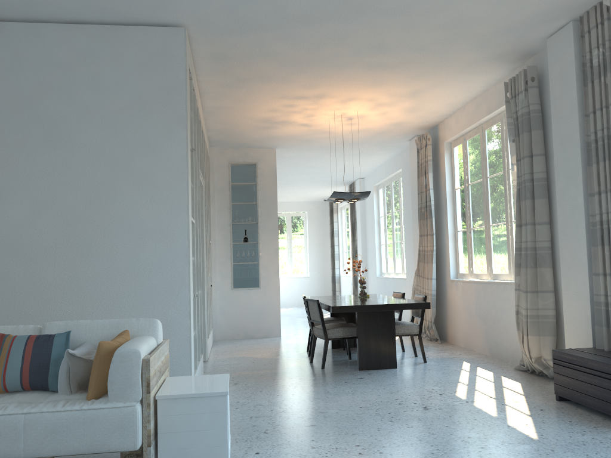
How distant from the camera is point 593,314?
4.44m

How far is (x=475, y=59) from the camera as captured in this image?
543cm

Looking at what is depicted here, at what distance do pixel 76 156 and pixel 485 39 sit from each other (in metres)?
3.79

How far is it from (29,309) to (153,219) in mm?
1182

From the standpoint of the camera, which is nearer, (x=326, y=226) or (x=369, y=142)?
(x=369, y=142)

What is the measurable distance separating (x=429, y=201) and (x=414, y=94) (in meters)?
1.89

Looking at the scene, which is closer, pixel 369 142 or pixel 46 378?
pixel 46 378

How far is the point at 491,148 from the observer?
21.4 feet

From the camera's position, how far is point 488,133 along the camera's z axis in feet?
21.6

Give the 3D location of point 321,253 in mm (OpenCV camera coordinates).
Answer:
(509, 541, 16405)

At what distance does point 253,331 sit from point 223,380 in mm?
5848

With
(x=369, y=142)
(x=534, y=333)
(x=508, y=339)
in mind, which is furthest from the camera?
(x=369, y=142)

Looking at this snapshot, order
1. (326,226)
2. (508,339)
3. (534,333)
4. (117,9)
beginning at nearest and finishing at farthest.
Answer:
(117,9)
(534,333)
(508,339)
(326,226)

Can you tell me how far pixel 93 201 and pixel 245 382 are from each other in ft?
7.74

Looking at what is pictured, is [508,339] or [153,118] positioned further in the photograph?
[508,339]

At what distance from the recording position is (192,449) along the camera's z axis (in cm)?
279

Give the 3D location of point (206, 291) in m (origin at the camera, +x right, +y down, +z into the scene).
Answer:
(-1.27, 0.72, 6.78)

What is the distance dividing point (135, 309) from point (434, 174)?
5.32 metres

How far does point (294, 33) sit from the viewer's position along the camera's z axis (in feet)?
15.4

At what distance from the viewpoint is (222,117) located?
7.20m

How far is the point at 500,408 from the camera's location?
13.5 feet

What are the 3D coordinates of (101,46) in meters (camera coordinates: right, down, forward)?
(-1.68, -1.56, 4.37)

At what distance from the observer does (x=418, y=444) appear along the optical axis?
132 inches
